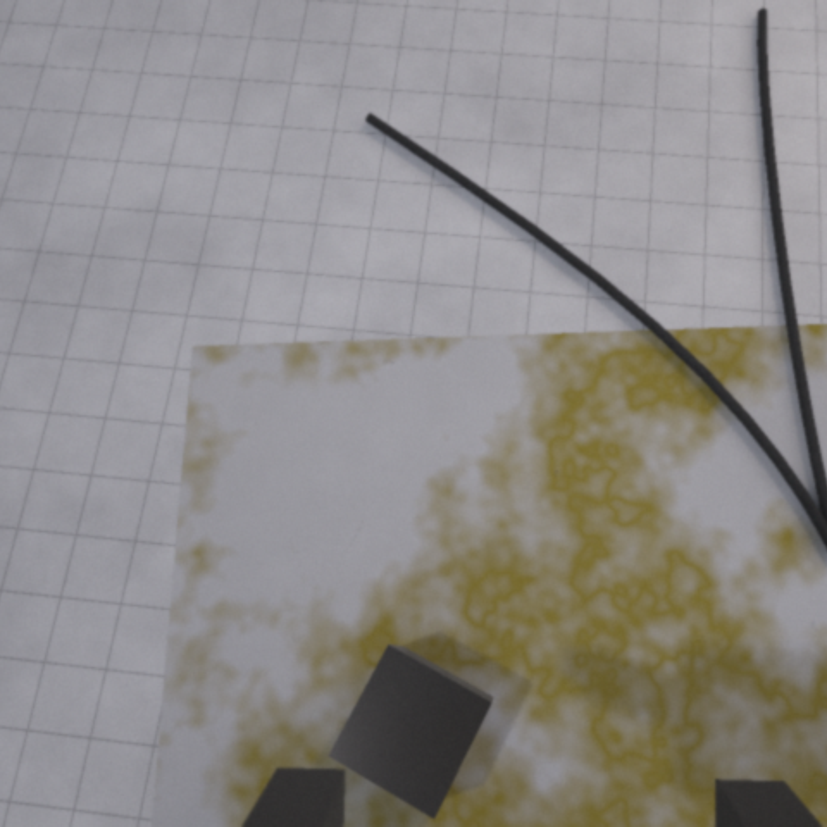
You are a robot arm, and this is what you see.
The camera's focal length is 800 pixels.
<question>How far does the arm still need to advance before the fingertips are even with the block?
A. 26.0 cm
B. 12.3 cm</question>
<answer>B. 12.3 cm</answer>
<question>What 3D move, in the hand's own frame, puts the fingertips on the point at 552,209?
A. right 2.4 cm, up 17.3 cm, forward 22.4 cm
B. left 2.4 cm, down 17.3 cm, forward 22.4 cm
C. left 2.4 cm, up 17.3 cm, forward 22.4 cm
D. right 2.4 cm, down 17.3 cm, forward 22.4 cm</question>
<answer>A. right 2.4 cm, up 17.3 cm, forward 22.4 cm</answer>
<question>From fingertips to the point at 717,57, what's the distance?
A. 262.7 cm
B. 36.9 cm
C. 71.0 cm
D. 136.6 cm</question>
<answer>B. 36.9 cm</answer>
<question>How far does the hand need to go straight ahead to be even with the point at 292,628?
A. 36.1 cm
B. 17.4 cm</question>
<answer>B. 17.4 cm</answer>
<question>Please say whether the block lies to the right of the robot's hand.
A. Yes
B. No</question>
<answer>B. No</answer>
